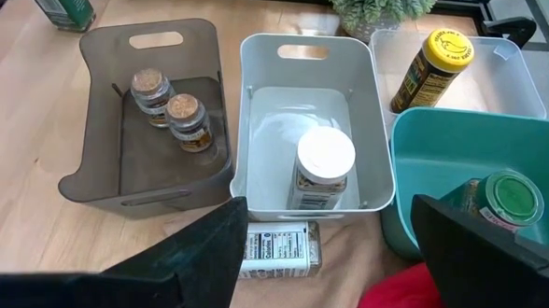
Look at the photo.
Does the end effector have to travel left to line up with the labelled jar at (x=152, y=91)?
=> yes
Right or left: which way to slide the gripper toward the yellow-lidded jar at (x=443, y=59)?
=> right
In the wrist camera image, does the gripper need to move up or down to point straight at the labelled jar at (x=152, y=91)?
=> up
